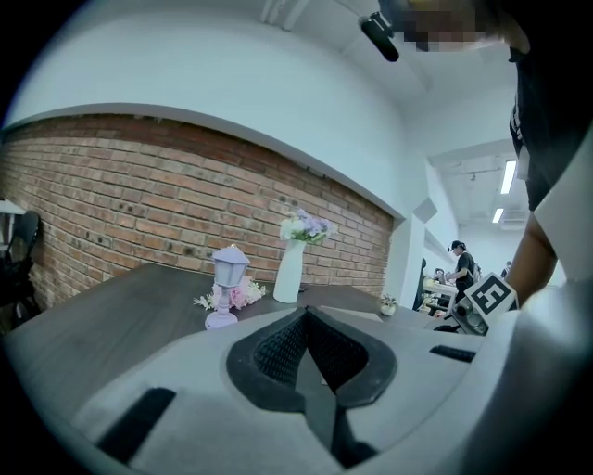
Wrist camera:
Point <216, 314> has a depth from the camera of 0.260 meters.
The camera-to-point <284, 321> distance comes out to 0.080 meters.
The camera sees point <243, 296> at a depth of 0.368 meters.
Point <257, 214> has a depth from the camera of 0.668 meters.
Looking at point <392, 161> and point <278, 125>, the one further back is point <392, 161>.
